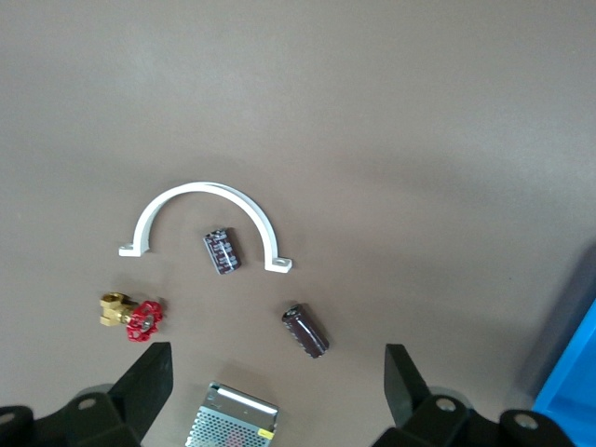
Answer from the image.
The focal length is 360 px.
Prompt: Which way, left or right, would the red valve handle travel in the picture if someone kicked it straight at the white curved clip?
Response: right

Prompt: If a laser dot intended for the white curved clip fell on the red valve handle, would the dot be off to the left or right of where it should be?
Response: left

